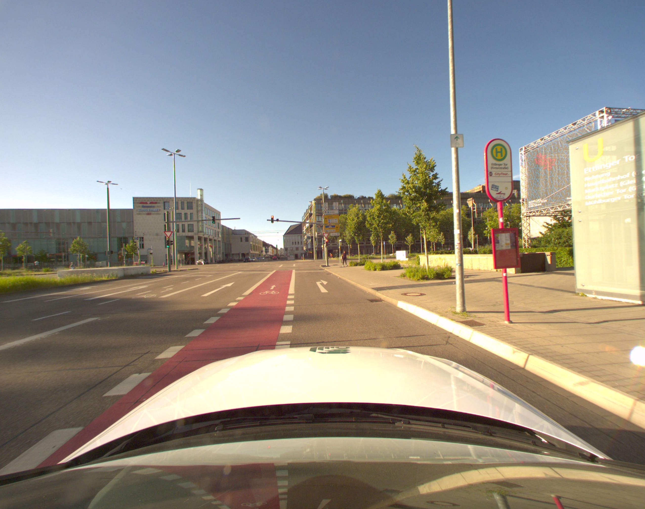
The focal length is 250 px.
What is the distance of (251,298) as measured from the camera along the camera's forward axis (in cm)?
895

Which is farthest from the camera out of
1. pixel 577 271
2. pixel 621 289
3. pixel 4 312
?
pixel 4 312

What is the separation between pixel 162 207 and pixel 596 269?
90.6 metres

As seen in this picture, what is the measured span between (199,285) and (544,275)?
1648 centimetres

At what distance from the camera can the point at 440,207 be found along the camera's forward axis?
12.5 meters

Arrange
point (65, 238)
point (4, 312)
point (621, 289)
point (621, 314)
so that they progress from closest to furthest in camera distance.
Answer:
point (621, 314)
point (621, 289)
point (4, 312)
point (65, 238)

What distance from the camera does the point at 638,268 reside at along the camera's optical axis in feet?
17.8

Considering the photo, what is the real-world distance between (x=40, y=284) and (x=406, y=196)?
18952 millimetres

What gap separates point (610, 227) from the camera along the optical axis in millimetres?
5855

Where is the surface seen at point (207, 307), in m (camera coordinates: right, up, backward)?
(-3.47, -1.59, -7.52)

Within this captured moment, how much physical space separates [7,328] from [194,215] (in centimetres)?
7992

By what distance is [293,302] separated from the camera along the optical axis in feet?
26.0

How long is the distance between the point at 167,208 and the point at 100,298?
62502mm

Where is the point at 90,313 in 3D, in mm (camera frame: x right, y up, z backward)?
(-6640, -1662, -7163)

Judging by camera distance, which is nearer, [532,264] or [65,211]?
[532,264]

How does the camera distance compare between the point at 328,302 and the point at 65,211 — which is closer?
the point at 328,302

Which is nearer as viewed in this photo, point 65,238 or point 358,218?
point 358,218

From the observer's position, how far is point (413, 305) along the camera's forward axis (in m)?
6.30

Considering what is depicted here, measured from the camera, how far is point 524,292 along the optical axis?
733cm

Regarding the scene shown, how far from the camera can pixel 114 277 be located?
57.2 feet

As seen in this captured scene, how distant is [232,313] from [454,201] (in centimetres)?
610

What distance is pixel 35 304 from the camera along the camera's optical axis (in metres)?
8.70

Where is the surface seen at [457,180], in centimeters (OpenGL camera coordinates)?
(298, 162, -534)
